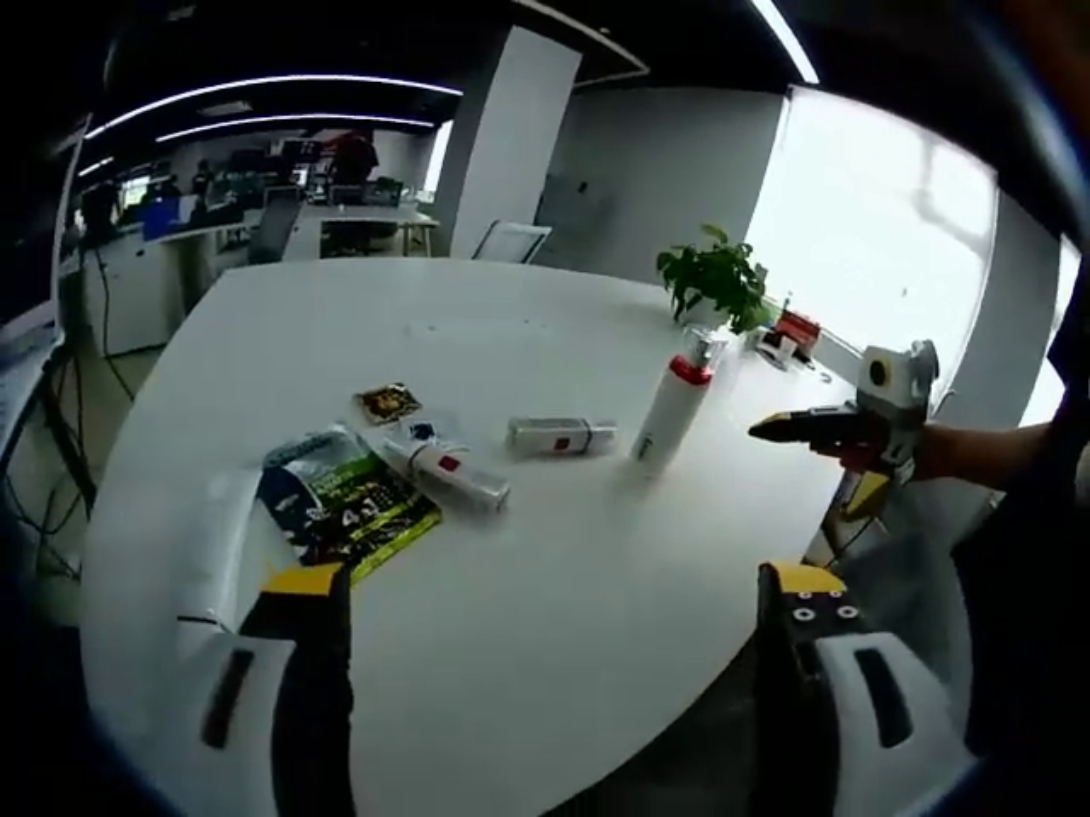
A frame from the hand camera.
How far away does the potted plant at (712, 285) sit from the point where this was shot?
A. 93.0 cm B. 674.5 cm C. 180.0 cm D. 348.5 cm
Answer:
A
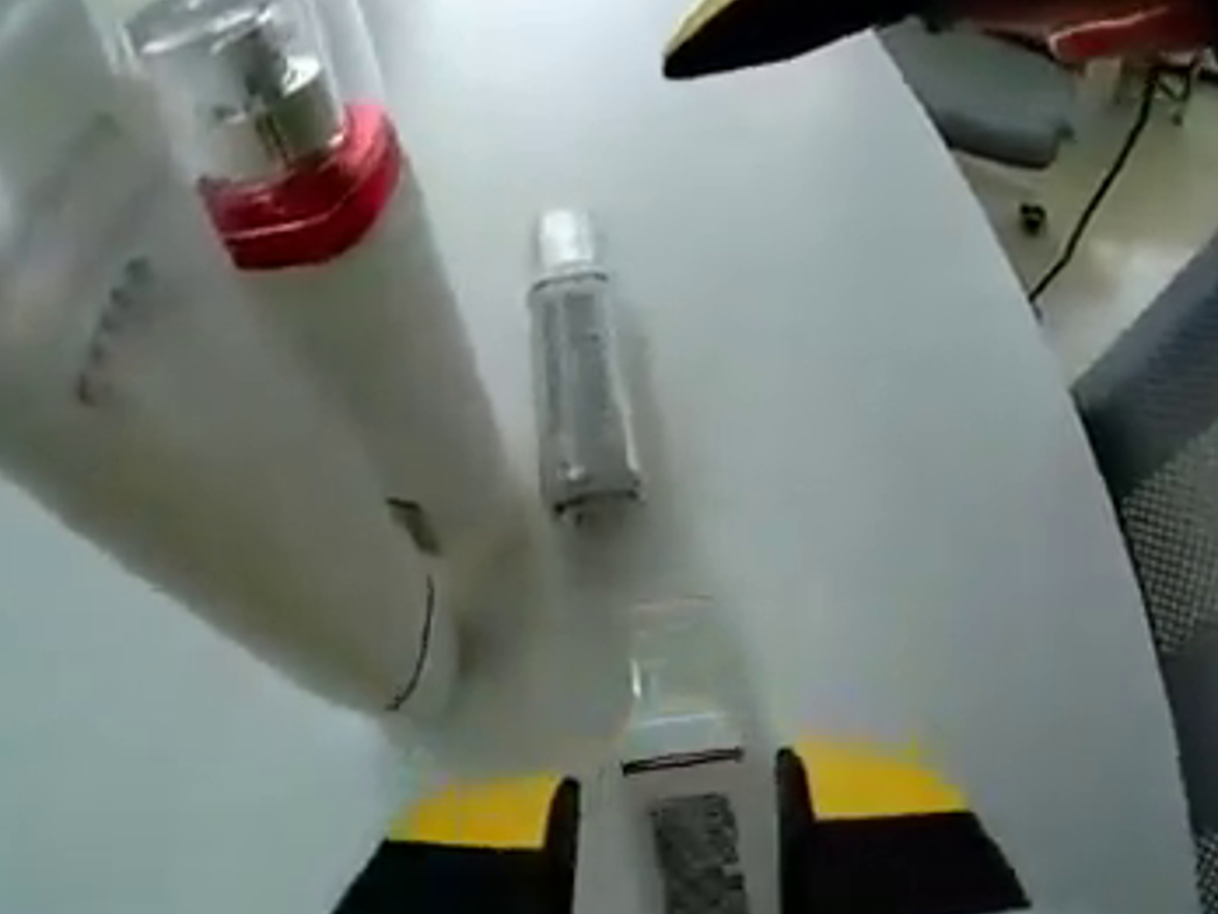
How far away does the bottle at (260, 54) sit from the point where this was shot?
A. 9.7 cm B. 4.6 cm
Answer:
A
